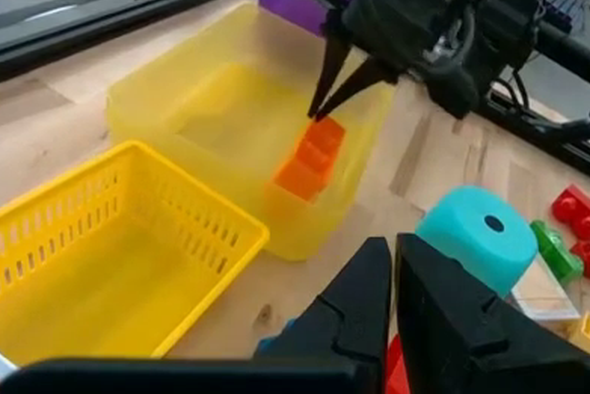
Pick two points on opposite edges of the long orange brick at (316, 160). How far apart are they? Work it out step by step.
Physical size ≈ 3.6 cm
Edges: (295, 146), (333, 172)
Size in pixels = sqrt((333 - 295)^2 + (172 - 146)^2) = 46 px
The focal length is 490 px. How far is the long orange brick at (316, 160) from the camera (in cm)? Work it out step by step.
Distance from the camera = focal length * physical size / size in pixels = 490 * 3.6 / 46 = 38.3 cm
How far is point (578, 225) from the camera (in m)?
0.57
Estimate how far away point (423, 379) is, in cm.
8.1
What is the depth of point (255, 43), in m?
0.54
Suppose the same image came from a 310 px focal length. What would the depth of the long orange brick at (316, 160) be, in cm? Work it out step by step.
Distance from the camera = focal length * physical size / size in pixels = 310 * 3.6 / 46 = 24.3 cm
